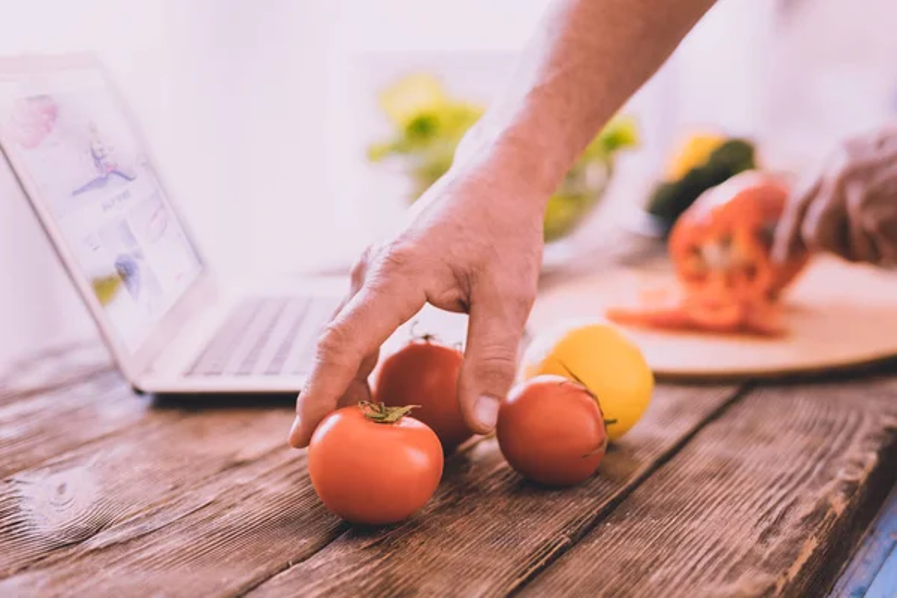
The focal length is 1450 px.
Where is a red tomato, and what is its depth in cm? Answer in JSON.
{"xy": [374, 464], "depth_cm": 75.3}
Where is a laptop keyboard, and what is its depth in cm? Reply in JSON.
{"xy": [266, 338], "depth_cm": 105.4}
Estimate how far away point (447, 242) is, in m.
0.82
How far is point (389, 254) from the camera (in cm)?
81.8
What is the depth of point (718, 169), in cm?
147.5
